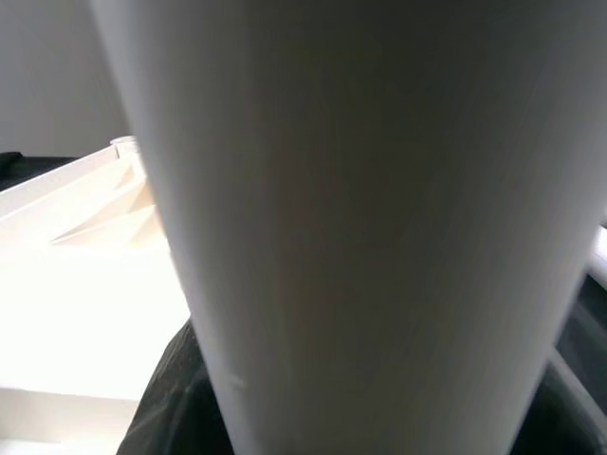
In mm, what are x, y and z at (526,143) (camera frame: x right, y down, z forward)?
(27, -10, 46)

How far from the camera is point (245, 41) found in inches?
1.63

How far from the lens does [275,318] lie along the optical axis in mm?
57

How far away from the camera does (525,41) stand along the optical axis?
0.134 feet

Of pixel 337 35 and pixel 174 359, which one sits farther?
pixel 174 359

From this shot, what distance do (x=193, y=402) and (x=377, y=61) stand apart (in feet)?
0.178

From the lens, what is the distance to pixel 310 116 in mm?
44

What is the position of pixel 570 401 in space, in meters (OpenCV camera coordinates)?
(0.042, 0.028, 0.060)

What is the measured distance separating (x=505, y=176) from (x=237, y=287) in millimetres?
39

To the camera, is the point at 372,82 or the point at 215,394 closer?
the point at 372,82

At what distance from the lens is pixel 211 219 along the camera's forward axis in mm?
54

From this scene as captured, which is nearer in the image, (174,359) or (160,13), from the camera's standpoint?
(160,13)

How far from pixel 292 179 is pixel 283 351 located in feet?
0.091

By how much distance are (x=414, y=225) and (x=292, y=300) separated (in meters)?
0.020

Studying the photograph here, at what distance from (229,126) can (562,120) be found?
0.040 metres

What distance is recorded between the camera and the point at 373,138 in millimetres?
44

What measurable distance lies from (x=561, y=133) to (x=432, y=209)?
0.018 metres

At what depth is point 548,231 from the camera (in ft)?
0.170

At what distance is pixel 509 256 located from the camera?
52 millimetres

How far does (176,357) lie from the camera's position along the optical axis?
6.4 centimetres

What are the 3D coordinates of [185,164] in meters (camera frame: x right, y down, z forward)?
(-0.016, -0.008, 0.052)
